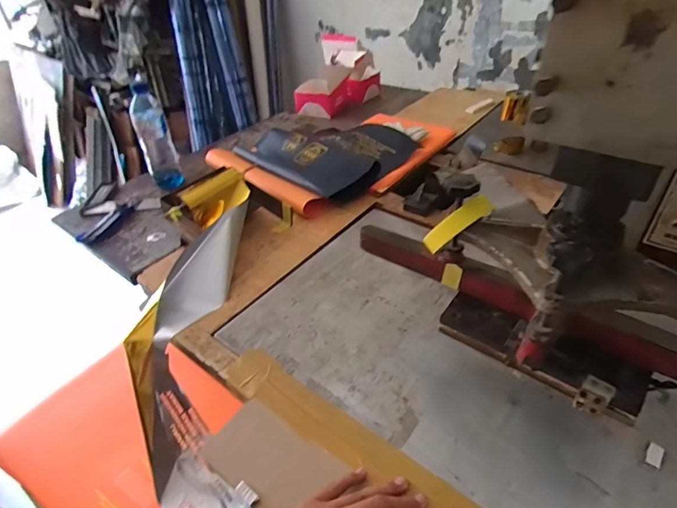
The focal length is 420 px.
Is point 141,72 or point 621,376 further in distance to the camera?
point 141,72

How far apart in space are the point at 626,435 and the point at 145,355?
64.6cm

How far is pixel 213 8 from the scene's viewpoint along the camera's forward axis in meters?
2.140

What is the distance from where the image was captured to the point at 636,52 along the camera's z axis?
0.878 feet

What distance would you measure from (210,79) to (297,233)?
5.952ft

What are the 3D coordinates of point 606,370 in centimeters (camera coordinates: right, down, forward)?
(26.7, 11.6, 41.9)

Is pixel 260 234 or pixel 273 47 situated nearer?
pixel 260 234

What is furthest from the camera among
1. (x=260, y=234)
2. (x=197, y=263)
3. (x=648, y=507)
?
(x=260, y=234)

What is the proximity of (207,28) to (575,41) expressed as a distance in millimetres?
2312

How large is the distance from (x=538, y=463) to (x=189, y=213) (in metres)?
0.656

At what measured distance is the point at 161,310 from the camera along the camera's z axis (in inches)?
25.76

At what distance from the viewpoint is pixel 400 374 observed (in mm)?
536

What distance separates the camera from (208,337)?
1.997ft

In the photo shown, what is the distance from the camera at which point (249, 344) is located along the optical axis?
0.590m

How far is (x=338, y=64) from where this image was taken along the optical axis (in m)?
1.292

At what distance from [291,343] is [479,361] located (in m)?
0.252

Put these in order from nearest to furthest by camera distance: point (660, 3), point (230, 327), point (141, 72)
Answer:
point (660, 3)
point (230, 327)
point (141, 72)

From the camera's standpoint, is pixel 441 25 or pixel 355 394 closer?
pixel 355 394

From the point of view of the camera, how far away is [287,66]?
2.479 metres

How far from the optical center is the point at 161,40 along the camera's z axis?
234.7cm

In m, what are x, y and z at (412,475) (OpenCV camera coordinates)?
(0.077, 0.233, 0.439)

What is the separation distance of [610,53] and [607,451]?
39.5 cm

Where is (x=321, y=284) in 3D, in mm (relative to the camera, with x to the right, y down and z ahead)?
(-28, 49, 676)
